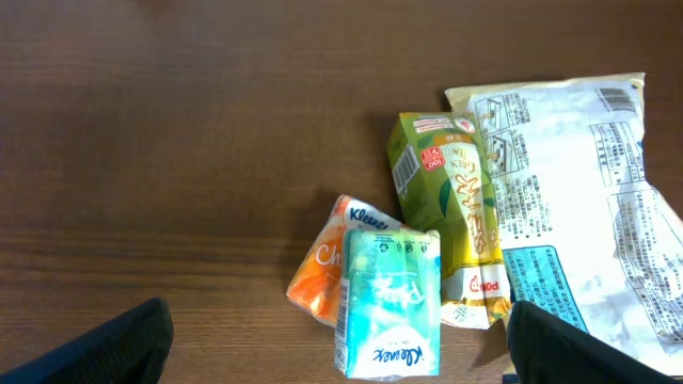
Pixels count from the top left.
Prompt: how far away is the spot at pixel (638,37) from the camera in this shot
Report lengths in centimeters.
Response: 33.2 cm

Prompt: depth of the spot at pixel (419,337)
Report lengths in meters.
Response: 0.178 m

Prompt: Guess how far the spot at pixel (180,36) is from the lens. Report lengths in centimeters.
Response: 31.2 cm

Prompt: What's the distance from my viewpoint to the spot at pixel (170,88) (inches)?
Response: 11.4 in

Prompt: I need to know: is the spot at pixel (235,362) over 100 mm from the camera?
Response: yes

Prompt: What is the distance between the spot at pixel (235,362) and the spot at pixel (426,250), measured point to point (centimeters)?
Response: 13.3 cm

